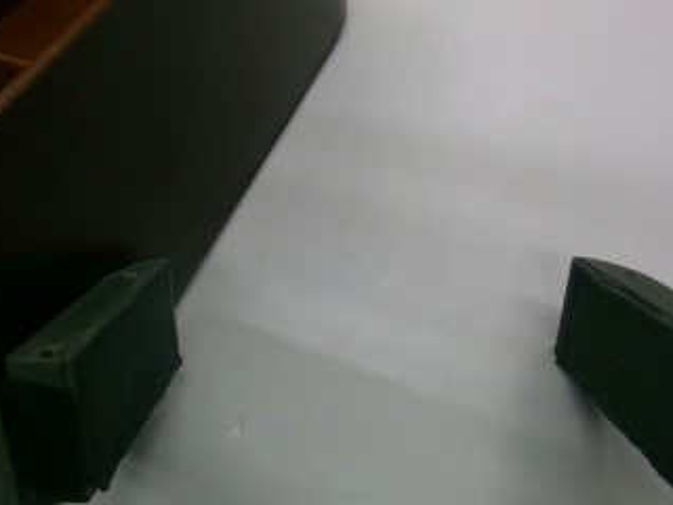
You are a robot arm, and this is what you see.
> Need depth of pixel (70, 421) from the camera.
approximately 63 mm
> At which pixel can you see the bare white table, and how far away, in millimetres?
(516, 158), 156 mm
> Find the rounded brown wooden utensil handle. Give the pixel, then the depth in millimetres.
not in frame
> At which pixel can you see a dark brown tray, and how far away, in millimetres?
(95, 135), 97 mm
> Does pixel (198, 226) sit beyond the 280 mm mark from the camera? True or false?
false
